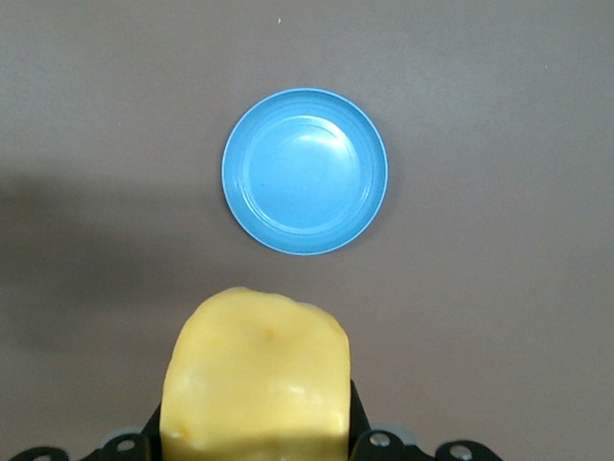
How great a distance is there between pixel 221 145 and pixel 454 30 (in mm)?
304

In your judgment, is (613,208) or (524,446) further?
(524,446)

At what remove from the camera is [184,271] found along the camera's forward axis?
0.573 m

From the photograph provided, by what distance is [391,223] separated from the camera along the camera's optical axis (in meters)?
0.558

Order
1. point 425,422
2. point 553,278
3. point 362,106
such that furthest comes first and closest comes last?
point 425,422 → point 553,278 → point 362,106

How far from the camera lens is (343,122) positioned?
20.75 inches

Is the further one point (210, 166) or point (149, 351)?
point (149, 351)

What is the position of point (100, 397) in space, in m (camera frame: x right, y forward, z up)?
(-0.295, 0.611, -0.239)

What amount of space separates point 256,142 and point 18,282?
14.89 inches

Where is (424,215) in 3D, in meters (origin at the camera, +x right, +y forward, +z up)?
(0.147, 0.555, 0.018)

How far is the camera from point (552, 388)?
59.9 cm

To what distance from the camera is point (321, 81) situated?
52.6cm

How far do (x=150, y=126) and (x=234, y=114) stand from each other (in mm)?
106

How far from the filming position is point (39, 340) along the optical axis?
1.956 ft

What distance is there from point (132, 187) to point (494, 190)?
1.483 feet

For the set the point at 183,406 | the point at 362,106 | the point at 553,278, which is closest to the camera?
the point at 183,406

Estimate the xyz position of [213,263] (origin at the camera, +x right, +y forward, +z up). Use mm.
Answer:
(-122, 570, -43)

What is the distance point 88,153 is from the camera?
54.5cm

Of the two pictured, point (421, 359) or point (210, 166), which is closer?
point (210, 166)

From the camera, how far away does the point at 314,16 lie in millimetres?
512

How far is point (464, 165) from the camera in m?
0.543

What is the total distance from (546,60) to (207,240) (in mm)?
459

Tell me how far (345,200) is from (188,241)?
0.682 feet
